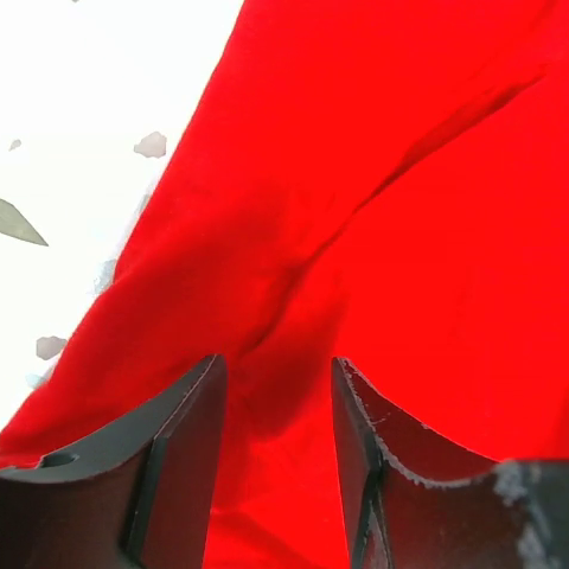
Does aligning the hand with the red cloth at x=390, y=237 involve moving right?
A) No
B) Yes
B) Yes
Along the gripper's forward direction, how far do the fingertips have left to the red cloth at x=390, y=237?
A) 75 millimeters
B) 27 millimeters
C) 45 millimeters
C) 45 millimeters
